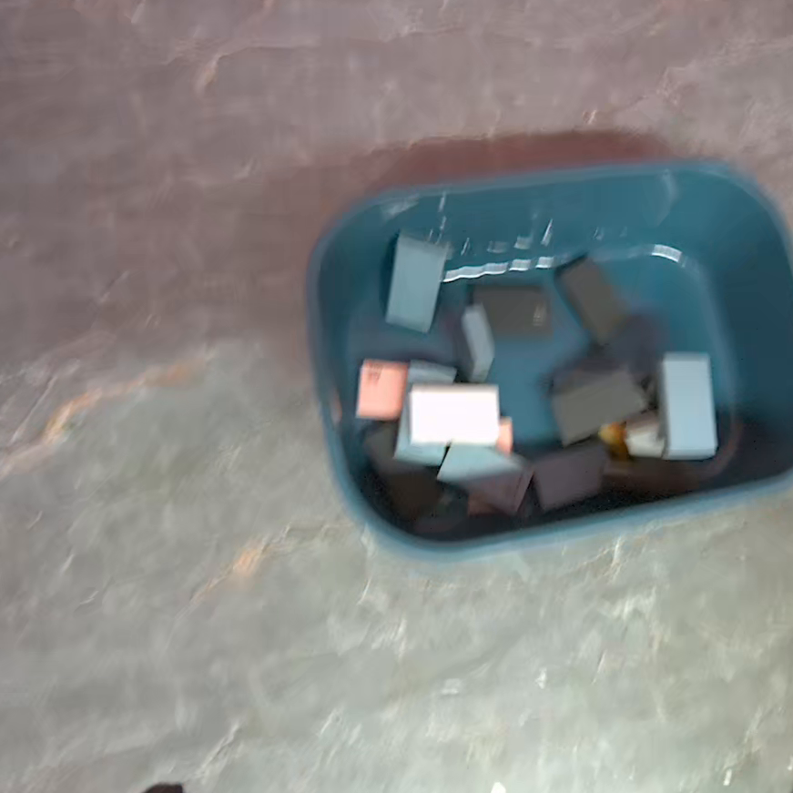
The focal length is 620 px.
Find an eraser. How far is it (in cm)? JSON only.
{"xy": [419, 259], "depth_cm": 31.0}
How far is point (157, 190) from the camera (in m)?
0.335
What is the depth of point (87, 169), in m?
0.331
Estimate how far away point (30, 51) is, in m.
0.337
